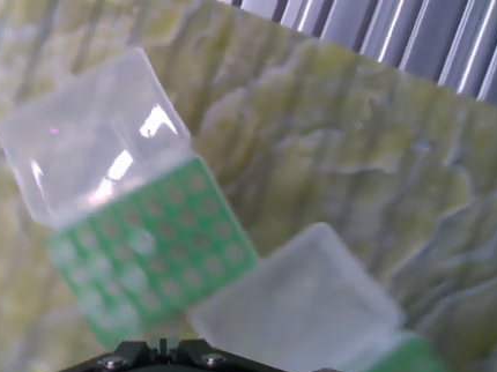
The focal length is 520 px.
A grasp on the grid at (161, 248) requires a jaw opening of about 117 mm.
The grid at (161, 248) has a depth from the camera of 351 mm.
